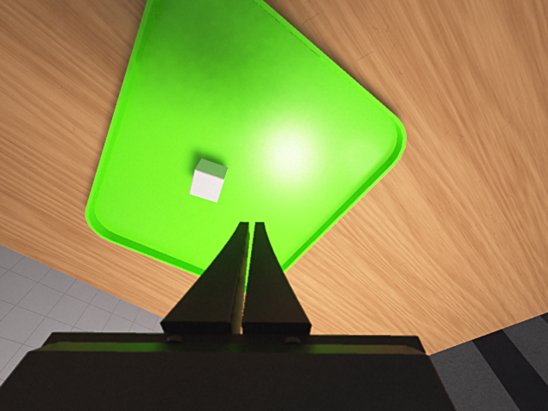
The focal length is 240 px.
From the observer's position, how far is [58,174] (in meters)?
0.232

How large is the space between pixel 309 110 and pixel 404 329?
15.56 inches

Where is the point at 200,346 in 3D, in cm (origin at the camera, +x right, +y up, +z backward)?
(-2.1, -3.9, -6.7)

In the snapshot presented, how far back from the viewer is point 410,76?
0.623 ft

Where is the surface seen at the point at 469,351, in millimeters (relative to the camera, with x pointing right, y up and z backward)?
(1529, -1141, -1870)

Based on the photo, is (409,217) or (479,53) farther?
(409,217)

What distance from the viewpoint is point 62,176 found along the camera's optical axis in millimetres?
233

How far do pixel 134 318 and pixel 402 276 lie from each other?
0.594 metres

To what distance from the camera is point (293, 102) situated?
19.6 cm

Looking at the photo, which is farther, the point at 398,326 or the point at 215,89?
the point at 398,326

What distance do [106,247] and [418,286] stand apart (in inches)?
16.18

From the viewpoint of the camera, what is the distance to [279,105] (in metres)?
0.197

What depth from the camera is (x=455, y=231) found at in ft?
0.922

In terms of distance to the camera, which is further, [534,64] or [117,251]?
[117,251]

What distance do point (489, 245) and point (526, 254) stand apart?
0.193 feet

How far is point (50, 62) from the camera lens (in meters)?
0.180

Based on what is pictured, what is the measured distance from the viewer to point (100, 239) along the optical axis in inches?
10.96
